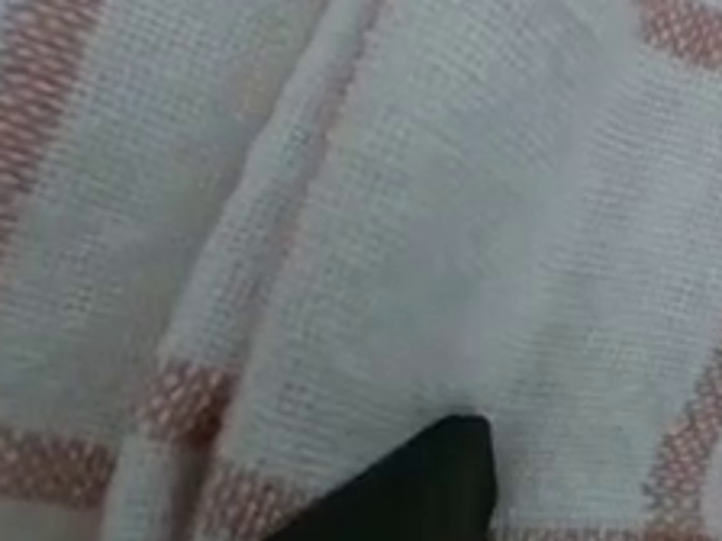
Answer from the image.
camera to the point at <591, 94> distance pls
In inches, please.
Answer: The depth is 4.3 inches.
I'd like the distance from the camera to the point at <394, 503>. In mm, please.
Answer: The depth is 85 millimetres.
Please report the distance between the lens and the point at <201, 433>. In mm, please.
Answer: The camera is 104 millimetres from the point at <201, 433>.
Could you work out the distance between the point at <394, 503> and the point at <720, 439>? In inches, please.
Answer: 1.9 inches or so.
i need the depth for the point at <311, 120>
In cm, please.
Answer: It's 10.4 centimetres away.
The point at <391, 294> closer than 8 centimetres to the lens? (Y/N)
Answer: N
